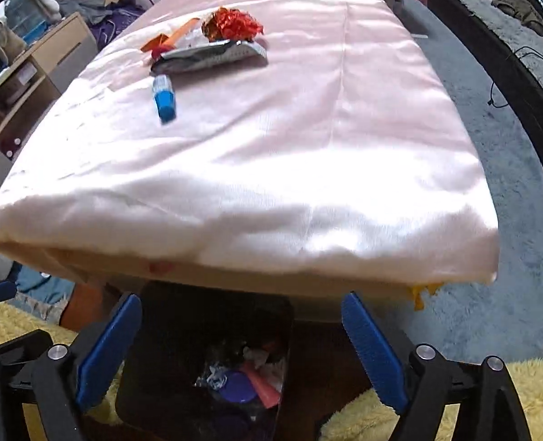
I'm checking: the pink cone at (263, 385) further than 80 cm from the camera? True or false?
False

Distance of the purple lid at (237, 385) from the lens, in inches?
17 in

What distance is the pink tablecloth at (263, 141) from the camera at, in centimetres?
18 cm

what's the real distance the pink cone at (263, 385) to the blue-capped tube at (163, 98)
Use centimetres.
45 cm

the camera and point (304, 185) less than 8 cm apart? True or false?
False

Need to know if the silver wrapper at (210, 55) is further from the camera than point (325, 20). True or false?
False

